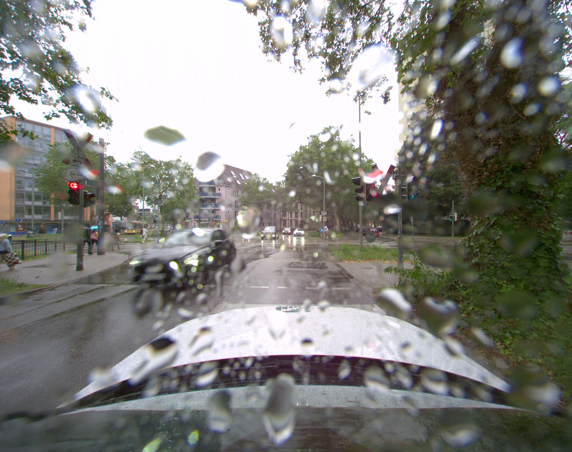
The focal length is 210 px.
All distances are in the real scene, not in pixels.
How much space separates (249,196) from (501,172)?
44.6 m

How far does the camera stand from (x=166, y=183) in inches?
1403

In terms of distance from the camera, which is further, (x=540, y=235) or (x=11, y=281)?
(x=540, y=235)

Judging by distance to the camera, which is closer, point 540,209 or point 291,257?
point 291,257

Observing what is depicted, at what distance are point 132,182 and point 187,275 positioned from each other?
33043mm

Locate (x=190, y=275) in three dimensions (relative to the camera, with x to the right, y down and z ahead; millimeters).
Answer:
(-2570, 1299, 5539)

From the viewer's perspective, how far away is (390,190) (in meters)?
7.06

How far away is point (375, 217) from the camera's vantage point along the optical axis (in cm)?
712

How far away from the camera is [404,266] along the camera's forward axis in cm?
724

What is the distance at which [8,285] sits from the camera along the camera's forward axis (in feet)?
17.4

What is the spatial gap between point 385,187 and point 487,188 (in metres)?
30.6

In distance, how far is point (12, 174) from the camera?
41.2 meters

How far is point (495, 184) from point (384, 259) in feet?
83.1

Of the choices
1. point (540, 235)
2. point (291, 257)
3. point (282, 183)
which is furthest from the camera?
point (282, 183)

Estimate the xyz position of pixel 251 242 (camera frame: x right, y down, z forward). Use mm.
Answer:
(-5389, 2507, 30330)

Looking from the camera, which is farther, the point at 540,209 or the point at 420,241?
the point at 540,209

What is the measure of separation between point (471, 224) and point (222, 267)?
4698cm

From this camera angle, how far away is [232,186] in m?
55.0

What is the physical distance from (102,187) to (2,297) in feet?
15.7

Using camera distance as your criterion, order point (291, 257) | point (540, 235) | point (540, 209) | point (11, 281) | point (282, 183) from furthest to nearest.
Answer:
point (282, 183)
point (540, 209)
point (540, 235)
point (291, 257)
point (11, 281)

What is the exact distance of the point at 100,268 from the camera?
26.6ft

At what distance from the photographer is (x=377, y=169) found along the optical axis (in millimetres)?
7046

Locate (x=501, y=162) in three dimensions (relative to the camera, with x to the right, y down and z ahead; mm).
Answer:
(23113, -6743, 23423)
